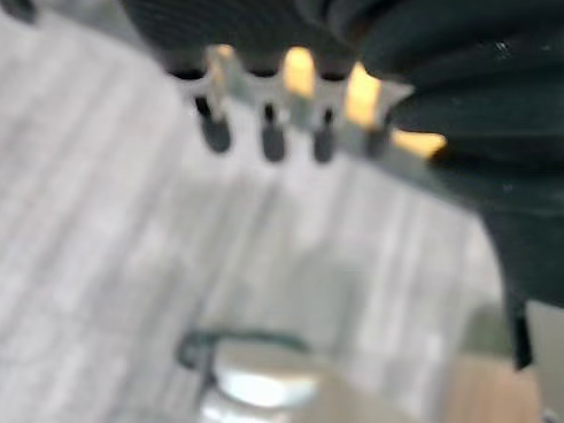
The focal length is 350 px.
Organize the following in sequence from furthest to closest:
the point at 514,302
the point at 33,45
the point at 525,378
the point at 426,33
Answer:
1. the point at 33,45
2. the point at 525,378
3. the point at 514,302
4. the point at 426,33

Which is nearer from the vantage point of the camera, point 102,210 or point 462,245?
point 102,210

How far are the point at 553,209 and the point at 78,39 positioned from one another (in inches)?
26.56

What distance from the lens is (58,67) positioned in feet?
1.80

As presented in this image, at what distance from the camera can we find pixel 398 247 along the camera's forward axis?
0.61 metres

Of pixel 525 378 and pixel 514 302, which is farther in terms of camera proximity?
pixel 525 378

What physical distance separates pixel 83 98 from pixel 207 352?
426mm

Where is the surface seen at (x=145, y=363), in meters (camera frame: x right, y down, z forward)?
(-0.189, 0.211, 0.475)

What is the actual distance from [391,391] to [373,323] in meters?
0.11

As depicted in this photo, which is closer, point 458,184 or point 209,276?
point 458,184

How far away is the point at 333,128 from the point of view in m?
0.16

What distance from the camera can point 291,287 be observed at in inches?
21.60

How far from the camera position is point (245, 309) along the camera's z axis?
52.4 centimetres

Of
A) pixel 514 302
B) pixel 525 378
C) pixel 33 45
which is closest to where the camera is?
pixel 514 302

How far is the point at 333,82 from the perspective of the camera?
136mm

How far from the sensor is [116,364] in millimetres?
468

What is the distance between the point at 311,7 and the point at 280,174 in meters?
0.52

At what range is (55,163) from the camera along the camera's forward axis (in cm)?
51.2

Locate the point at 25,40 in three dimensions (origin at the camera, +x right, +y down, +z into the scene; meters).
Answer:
(-0.392, -0.261, 0.548)

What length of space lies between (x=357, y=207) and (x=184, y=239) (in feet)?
0.98

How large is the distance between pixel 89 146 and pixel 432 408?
2.225 ft

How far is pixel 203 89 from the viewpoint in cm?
11.6

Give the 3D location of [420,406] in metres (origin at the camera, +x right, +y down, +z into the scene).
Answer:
(0.224, 0.315, 0.550)
